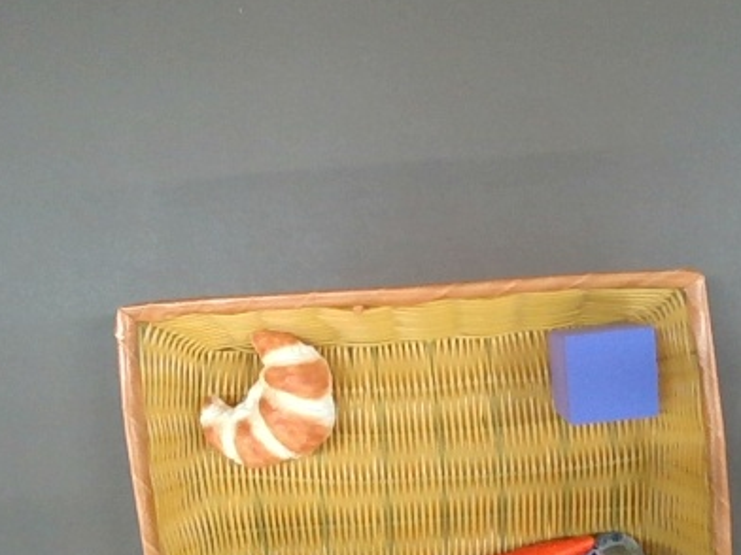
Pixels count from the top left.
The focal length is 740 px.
### Suppose a hand passes sideways just in front of the lens, blocking the purple cube seen at [603, 376] earlier than the croissant. From which side, right or left, did it enter?
Right

### Which side of the purple cube seen at [603, 376] would I tap, left or right as seen in the image, to move it closer to the croissant?
Right

